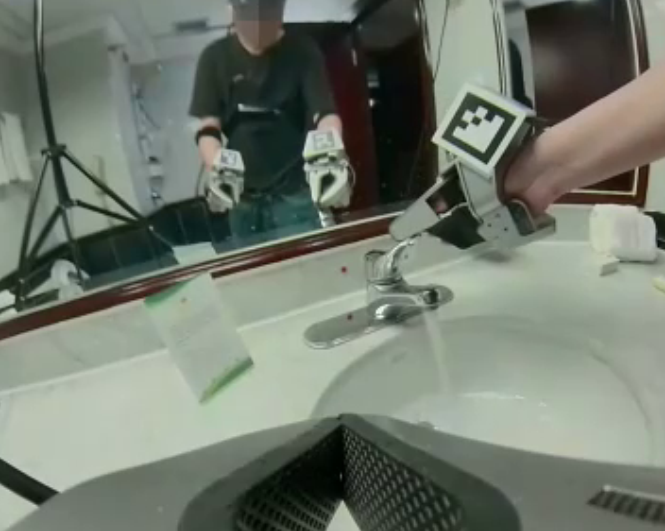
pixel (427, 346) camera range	0.43 m
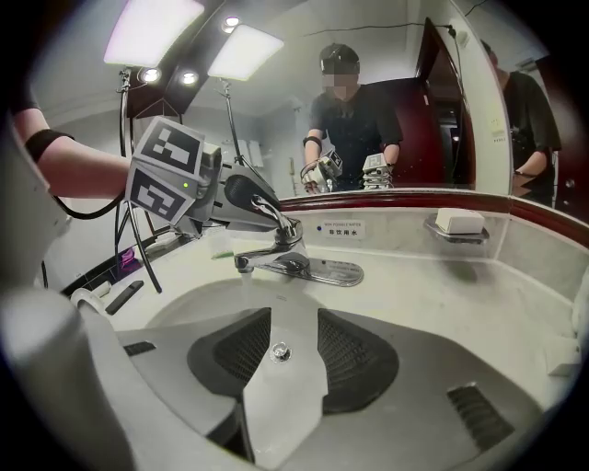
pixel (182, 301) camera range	0.26 m
